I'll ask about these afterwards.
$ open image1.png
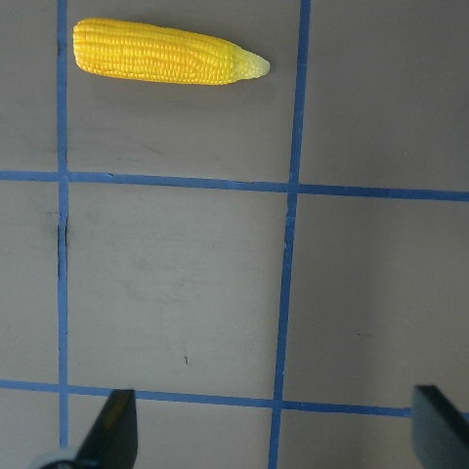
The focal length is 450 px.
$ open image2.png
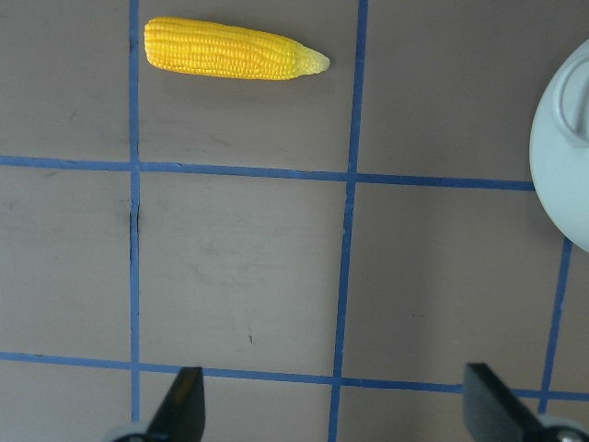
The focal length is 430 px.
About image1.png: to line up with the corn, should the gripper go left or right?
Left.
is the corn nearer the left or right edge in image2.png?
Left.
